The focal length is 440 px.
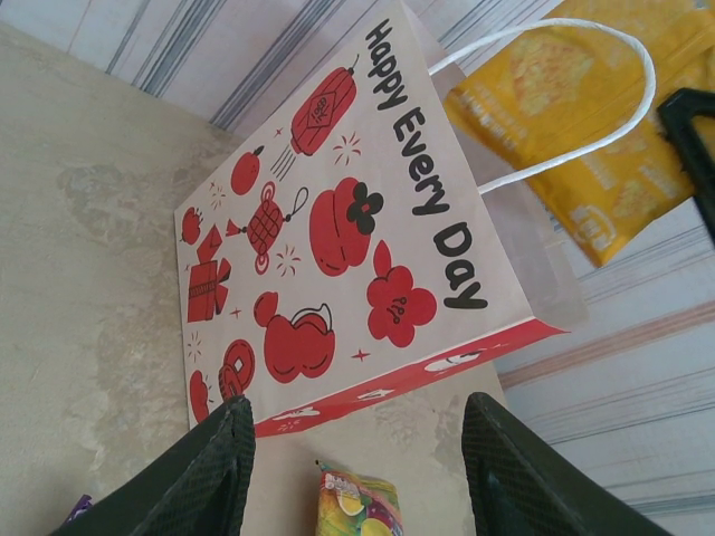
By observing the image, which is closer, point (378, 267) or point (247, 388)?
point (378, 267)

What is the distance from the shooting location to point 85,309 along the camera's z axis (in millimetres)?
310

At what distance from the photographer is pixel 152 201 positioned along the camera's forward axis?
394 millimetres

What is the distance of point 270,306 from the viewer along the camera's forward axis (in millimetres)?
283

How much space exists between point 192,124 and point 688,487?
789 millimetres

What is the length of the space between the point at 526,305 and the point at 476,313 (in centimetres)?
2.2

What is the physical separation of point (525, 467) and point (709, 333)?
0.723 meters

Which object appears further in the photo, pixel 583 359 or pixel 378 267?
pixel 583 359

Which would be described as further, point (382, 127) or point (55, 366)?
point (55, 366)

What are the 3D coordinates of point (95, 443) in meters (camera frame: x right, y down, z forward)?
(-0.166, 0.115, 0.277)

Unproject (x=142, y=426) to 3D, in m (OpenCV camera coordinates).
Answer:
(-0.147, 0.113, 0.302)

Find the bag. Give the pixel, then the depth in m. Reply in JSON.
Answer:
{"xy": [336, 223], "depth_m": 0.256}

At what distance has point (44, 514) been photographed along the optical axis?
245 mm

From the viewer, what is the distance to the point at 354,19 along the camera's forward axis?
0.429m

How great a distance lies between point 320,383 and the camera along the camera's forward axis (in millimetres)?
246

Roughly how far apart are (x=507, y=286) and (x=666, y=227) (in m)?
0.647

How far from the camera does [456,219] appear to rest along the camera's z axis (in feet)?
0.668

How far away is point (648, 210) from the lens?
21.5 cm
